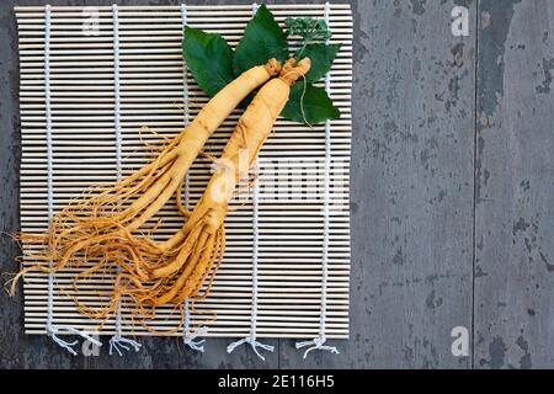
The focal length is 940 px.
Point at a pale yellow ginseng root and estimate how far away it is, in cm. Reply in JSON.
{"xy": [134, 192], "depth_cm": 68.8}
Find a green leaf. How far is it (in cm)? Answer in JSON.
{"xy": [260, 42], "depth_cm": 68.4}
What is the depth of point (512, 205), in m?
0.712
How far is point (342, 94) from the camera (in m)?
0.704
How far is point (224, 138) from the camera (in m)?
0.700
